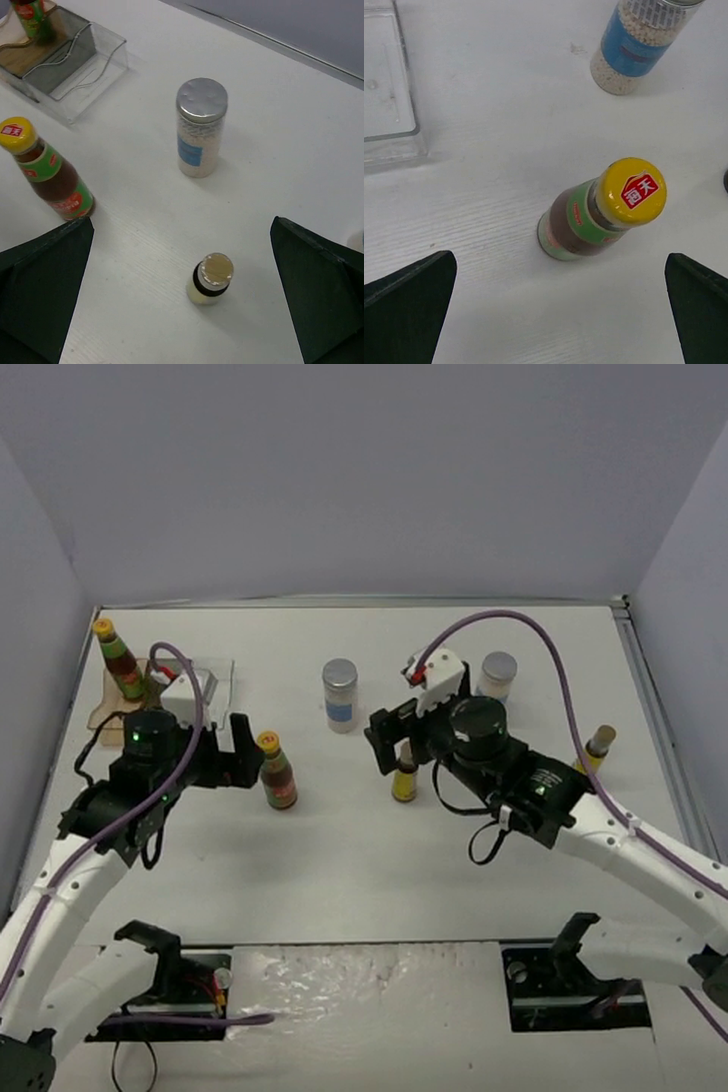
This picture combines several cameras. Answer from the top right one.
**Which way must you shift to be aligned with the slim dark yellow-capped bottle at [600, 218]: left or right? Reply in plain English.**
For alignment with the slim dark yellow-capped bottle at [600, 218], the direction of travel is right.

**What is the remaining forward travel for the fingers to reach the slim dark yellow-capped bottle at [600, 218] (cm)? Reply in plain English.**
The fingertips would draw level with the slim dark yellow-capped bottle at [600, 218] after a forward move of 3.3 cm.

